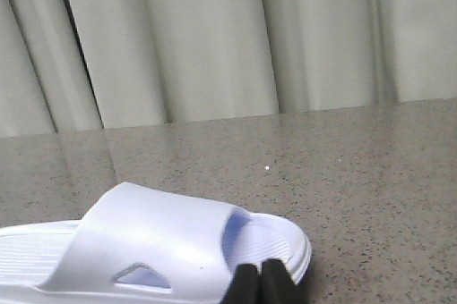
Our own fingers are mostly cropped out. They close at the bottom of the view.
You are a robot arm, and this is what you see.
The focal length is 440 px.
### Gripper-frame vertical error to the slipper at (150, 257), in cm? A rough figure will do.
Down: 5 centimeters

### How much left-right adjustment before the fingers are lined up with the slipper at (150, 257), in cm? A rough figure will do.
Left: 6 centimeters

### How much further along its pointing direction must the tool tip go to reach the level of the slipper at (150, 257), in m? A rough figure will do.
0.10 meters

